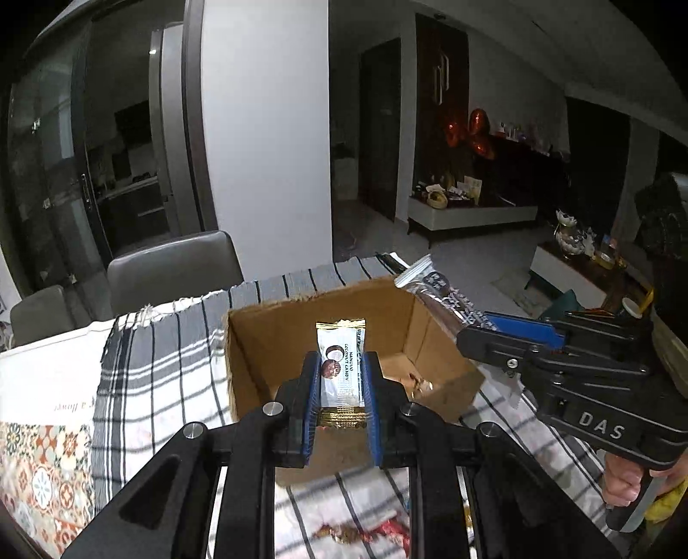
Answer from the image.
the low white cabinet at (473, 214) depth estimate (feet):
7.4
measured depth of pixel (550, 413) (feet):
0.2
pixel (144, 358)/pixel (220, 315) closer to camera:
pixel (144, 358)
